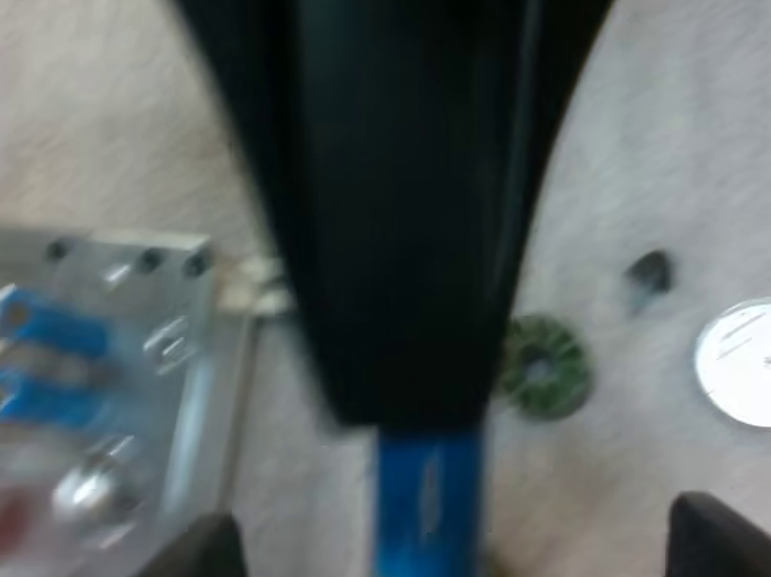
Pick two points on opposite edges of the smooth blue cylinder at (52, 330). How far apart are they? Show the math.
Actual size ≈ 1.6 cm
Edge pixels: (49, 345), (58, 305)
Size in the image = √((58 − 49)² + (345 − 305)²) = 41 px
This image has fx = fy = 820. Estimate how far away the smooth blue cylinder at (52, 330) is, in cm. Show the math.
Depth = focal length × actual size / size in the image = 820 × 1.6 / 41 = 32.0 cm
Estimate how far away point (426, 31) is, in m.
0.081
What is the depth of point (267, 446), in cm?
38.7
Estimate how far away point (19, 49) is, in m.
0.474
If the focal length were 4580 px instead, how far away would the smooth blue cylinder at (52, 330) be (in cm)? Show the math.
Depth = focal length × actual size / size in the image = 4580 × 1.6 / 41 = 178.7 cm
